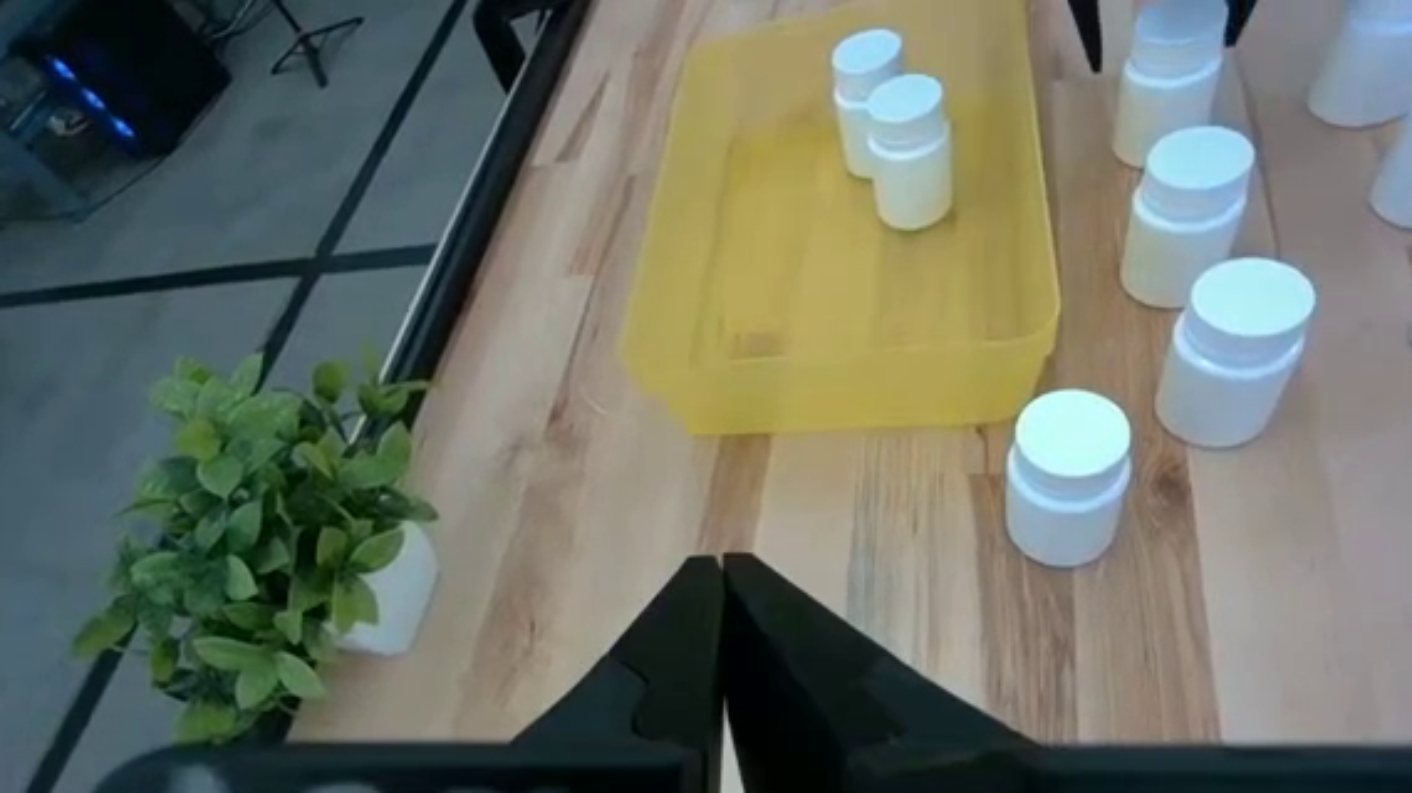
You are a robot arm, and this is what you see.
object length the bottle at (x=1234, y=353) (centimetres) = 7
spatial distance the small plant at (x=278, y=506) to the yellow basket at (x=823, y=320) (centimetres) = 28
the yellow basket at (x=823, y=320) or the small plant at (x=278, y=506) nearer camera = small plant
